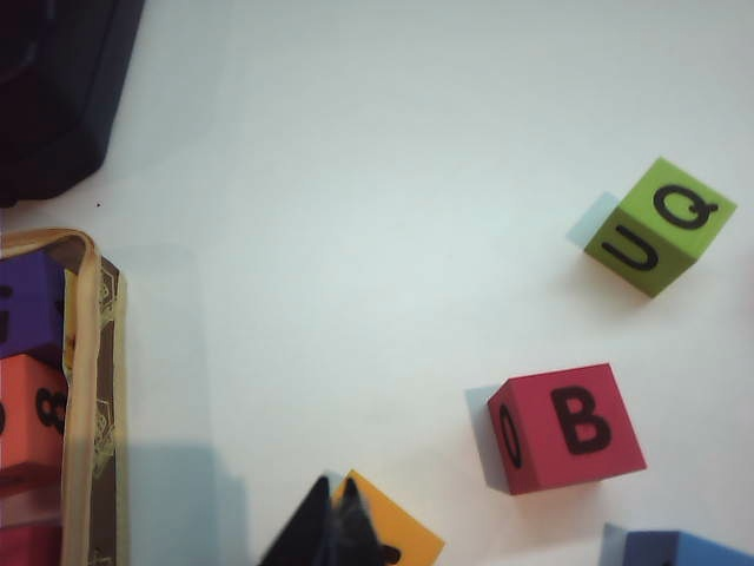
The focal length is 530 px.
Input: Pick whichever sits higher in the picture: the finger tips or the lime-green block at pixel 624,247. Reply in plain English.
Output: The lime-green block at pixel 624,247 is higher in the picture.
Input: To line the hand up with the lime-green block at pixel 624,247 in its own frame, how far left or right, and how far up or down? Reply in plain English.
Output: To line the gripper up with the lime-green block at pixel 624,247 in its own frame, it should move 147 millimetres to the right and 55 millimetres down.
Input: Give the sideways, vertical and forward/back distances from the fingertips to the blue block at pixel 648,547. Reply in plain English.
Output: The fingertips will meet the blue block at pixel 648,547 after a gripper-frame move of 129 millimetres to the right, 146 millimetres down and 94 millimetres forward.
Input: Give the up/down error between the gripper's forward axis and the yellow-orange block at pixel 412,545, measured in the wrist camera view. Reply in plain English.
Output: Viewed through the wrist-mounted camera, the yellow-orange block at pixel 412,545 is displaced vertically from the gripper's boresight by 120 millimetres down.
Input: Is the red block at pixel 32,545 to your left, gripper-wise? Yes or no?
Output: yes
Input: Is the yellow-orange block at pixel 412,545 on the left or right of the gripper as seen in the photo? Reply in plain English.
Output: Relative to my fingers, the yellow-orange block at pixel 412,545 is on my right.
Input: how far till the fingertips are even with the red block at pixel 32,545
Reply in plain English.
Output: In the pointing direction, the distance still to close between the jaws and the red block at pixel 32,545 is 70 millimetres.
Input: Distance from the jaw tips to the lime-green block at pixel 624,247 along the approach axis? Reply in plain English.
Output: Ignoring sideways offset, the lime-green block at pixel 624,247 is ahead of the fingertips along the tool axis by 224 millimetres.
